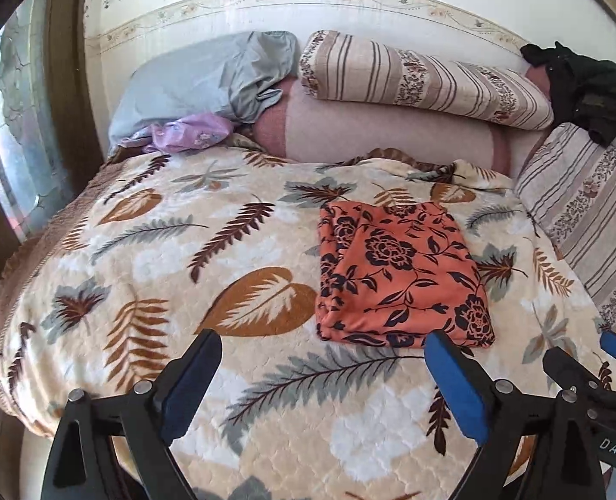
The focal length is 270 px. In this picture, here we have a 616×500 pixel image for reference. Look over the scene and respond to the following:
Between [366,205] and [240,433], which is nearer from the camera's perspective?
[240,433]

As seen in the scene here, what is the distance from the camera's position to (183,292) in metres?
0.344

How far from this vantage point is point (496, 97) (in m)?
0.469

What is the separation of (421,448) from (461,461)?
2.24 inches

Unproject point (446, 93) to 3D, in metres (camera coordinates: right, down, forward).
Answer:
(0.330, -0.387, 0.499)

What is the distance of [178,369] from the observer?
76 mm

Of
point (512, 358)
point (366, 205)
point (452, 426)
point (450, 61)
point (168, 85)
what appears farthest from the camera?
point (168, 85)

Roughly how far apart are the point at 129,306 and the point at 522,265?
67.4cm

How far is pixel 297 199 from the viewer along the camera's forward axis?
1.720 ft

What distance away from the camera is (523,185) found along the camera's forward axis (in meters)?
0.566

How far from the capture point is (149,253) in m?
0.395

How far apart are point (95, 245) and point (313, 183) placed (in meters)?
0.492

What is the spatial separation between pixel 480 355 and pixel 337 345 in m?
0.195

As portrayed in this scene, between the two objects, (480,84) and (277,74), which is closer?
(480,84)

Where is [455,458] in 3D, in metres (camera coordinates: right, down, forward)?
(0.156, 0.223, 0.183)

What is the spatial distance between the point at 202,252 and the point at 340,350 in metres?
0.264

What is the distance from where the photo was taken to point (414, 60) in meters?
0.515

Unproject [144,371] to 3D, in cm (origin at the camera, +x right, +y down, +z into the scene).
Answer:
(-19.4, 13.9, 24.3)

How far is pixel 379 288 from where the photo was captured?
1.028 ft

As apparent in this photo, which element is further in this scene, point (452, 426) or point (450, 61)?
point (450, 61)

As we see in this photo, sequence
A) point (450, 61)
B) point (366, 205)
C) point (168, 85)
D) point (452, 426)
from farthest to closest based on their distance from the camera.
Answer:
point (168, 85), point (450, 61), point (366, 205), point (452, 426)

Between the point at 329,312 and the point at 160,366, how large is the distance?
0.210 m

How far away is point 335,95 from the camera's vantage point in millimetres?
590
